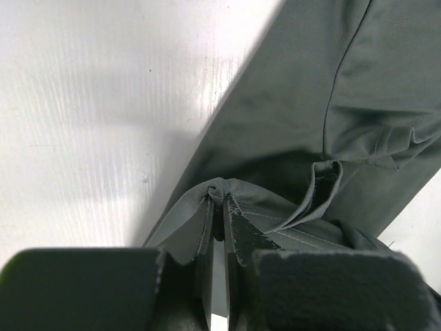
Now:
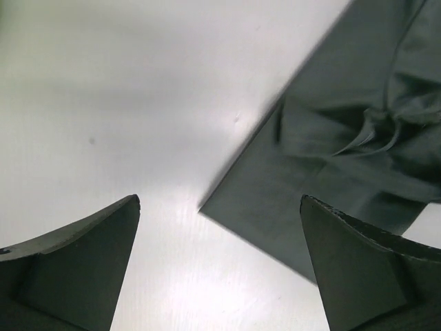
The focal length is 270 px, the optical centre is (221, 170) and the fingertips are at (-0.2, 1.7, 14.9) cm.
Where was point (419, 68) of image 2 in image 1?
[362, 98]
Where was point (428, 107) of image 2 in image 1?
[375, 151]
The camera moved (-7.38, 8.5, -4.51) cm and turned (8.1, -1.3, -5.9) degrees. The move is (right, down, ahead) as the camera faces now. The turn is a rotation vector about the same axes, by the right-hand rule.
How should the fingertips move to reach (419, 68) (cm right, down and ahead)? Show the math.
Match in image 1: (362, 98)
Lens distortion: small
Without the rotation = (362, 98) rotated by (-8.1, 1.3, 5.9) degrees = (371, 152)
Disparity in y = 152 - 68 = 84 px
Pixels from centre = 152 - 170 = -18 px
Depth = (focal length * move down - pixels from centre * move ahead) / disparity = (270 * 8.5 - (-18) * (-4.51)) / 84 = (2295 - 81.18) / 84 = 2213.82 / 84 = 26.4 cm
Right of the camera ≈ 19.8 cm
Down from the camera ≈ -10.2 cm
From the fingertips = (right, down, depth) - fingertips = (19.8, -10.2, 26.4) - (-0.2, 1.7, 14.9) = (20.0, -11.9, 11.5) cm
Would the fingertips close on that exact spot? no
